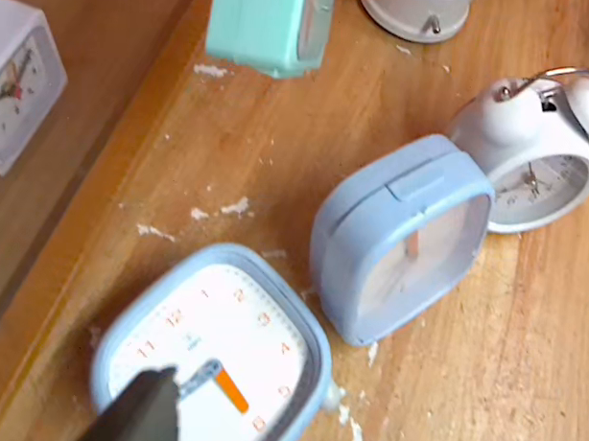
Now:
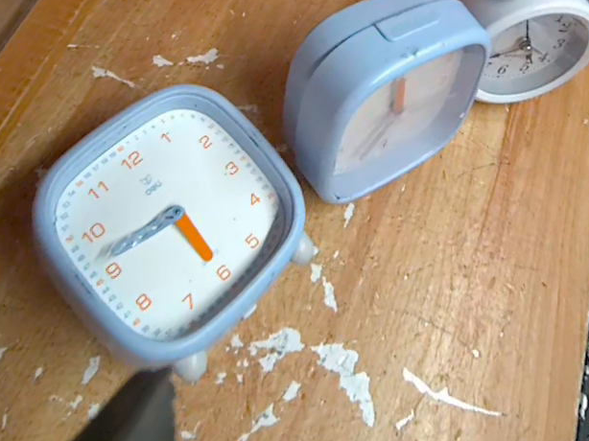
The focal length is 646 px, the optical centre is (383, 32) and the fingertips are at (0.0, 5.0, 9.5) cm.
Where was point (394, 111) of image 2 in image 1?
[410, 257]
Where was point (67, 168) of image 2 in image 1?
[118, 330]
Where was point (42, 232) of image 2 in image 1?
[97, 392]
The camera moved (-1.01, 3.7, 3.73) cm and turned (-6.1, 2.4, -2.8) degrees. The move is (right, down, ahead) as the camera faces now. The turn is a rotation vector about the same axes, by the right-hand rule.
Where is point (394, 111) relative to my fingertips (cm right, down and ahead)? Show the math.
Match in image 1: (410, 257)
Lens distortion: small, but non-square pixels can throw off triangulation
Estimated depth ≈ 30.1 cm
Right of the camera ≈ 0.5 cm
Down from the camera ≈ 3.5 cm
From the fingertips = (right, down, depth) − fingertips = (0.5, 3.5, 30.1) − (0.0, 5.0, 9.5) = (0.5, -1.5, 20.6) cm
Would closing now pinch that exact spot? no
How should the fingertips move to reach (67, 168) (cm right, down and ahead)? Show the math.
Match in image 1: (118, 330)
Lens distortion: small, but non-square pixels can throw off triangulation
Estimated depth ≈ 24.9 cm
Right of the camera ≈ -12.2 cm
Down from the camera ≈ 4.9 cm
From the fingertips = (right, down, depth) − fingertips = (-12.2, 4.9, 24.9) − (0.0, 5.0, 9.5) = (-12.2, -0.1, 15.4) cm
Would closing now pinch that exact spot? no
